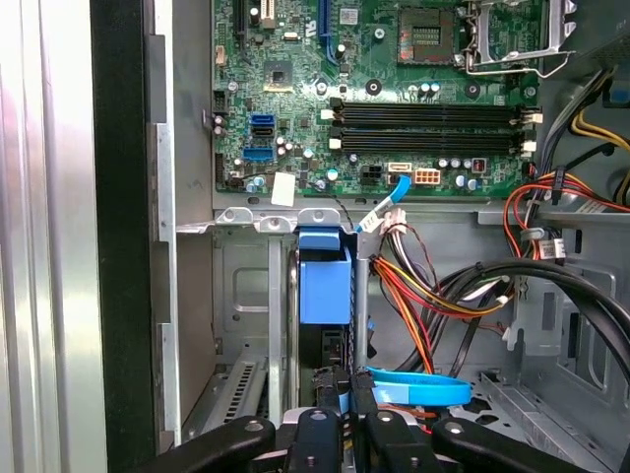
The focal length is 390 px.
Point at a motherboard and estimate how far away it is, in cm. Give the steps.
Pixel: (346, 96)
Endpoints: (213, 96), (537, 99)
Apparent span = √((537 - 213)² + (99 - 96)²) = 324 px
Real span ≈ 24.6 cm
Distance from the camera = focal length × real span / apparent span = 390 × 24.6 / 324 = 29.6 cm
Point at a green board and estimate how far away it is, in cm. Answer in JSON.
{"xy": [243, 76], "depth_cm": 29.2}
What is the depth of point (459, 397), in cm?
16.7
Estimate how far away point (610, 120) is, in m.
0.307
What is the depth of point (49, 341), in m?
0.324
